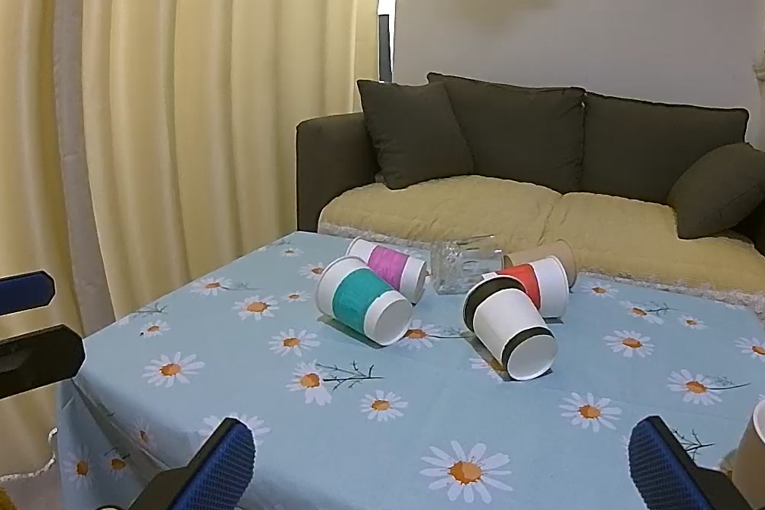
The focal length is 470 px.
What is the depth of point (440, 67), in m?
1.589
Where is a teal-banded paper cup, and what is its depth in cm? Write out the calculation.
Location: (352, 293)
Edges: (321, 275), (409, 323)
Size in the image = √((409 − 321)² + (323 − 275)²) = 100 px
True size ≈ 10.8 cm
Depth = focal length × true size ÷ size in the image = 470 × 10.8 ÷ 100 = 50.8 cm
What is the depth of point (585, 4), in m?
1.313
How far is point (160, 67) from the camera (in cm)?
81.9
